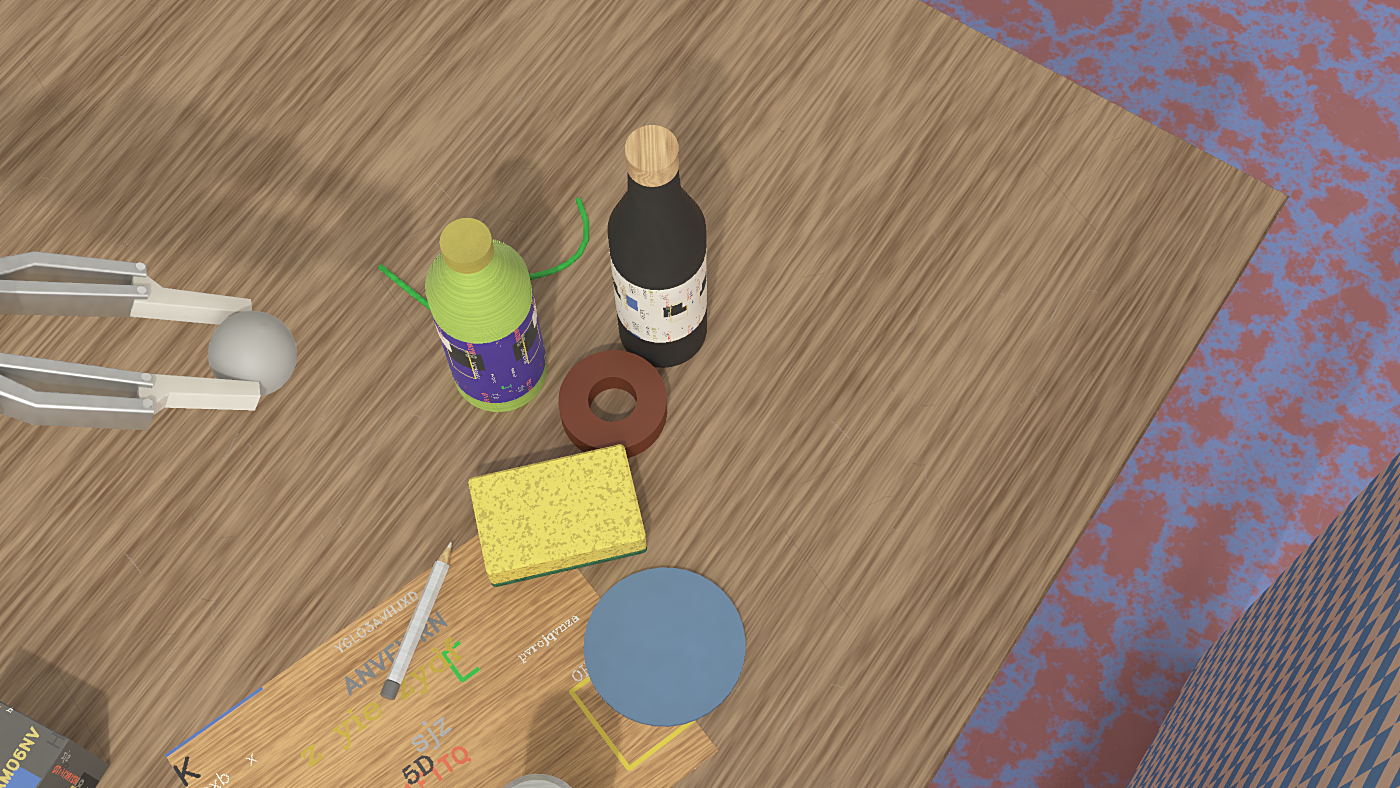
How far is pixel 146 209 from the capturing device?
1.23 metres

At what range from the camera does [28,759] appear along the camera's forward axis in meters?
1.00

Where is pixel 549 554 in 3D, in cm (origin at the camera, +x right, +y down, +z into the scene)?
(-9.4, 10.0, 109.3)

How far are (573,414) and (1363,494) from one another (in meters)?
0.74

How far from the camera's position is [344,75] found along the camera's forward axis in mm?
1272

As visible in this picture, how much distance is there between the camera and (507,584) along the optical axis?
1.12 meters

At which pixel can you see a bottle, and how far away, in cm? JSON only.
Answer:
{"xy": [658, 254], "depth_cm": 104.0}

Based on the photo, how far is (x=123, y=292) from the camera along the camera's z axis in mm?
846

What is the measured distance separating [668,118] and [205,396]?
511 mm

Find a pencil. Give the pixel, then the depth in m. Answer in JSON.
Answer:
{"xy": [416, 626], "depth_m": 1.097}

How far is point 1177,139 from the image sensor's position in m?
1.25

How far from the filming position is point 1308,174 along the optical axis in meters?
2.27

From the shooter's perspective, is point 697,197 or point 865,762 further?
point 697,197

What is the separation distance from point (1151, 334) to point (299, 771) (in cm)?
62.3

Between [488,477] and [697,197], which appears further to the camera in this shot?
[697,197]

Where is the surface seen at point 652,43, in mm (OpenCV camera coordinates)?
(-35, -256, 1281)

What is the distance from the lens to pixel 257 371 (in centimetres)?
85.0

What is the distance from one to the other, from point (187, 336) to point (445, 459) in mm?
202

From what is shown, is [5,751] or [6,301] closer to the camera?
[6,301]
